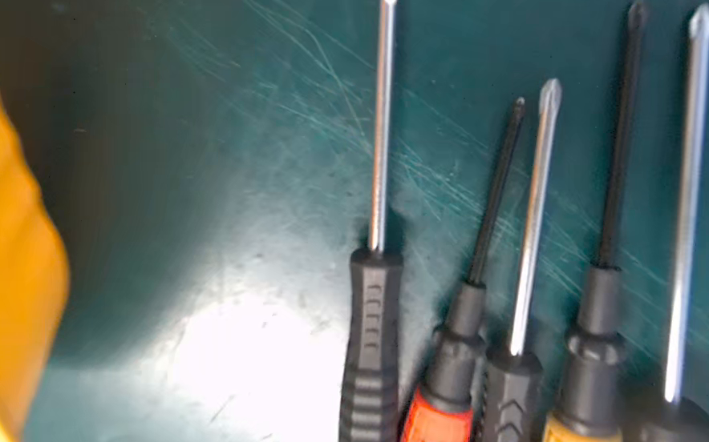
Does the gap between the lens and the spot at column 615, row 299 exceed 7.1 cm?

Yes.

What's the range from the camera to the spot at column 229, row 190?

Estimated at 16.0 cm.

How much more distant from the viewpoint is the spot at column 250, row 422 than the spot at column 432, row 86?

The spot at column 250, row 422 sits 2.9 cm further back.

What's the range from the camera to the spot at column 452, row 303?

Maybe 15.7 cm.

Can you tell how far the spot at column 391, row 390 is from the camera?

Around 15.9 cm.

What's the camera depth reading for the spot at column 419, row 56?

Somewhere near 14.7 cm.

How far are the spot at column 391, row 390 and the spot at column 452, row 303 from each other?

Looks like 2.9 cm.

